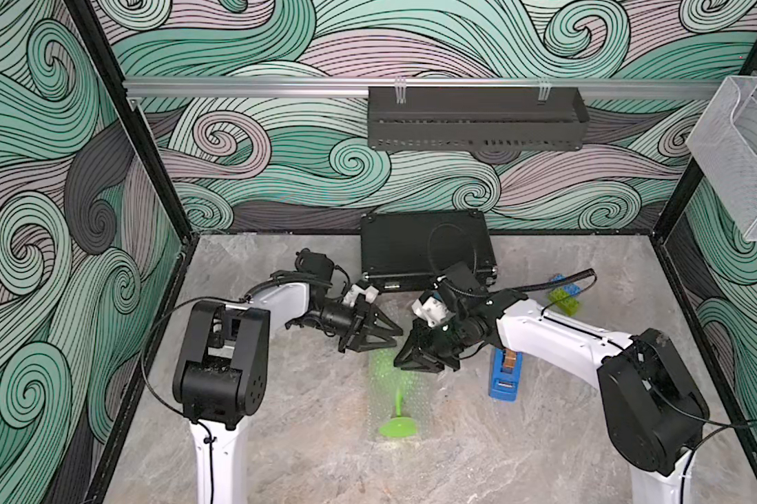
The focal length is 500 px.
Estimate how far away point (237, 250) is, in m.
1.21
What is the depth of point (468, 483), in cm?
85.5
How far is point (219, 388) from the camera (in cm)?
57.4
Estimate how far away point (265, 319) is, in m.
0.59
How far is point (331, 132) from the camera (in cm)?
107.5
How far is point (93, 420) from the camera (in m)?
0.91
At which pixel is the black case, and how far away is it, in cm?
(429, 247), 79.8 cm
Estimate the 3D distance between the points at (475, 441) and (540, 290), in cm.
32.5
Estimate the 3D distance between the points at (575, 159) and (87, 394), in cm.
109.3
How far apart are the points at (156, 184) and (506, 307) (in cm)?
86.6
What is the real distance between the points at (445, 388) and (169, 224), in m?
0.77
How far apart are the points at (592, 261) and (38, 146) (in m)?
1.11
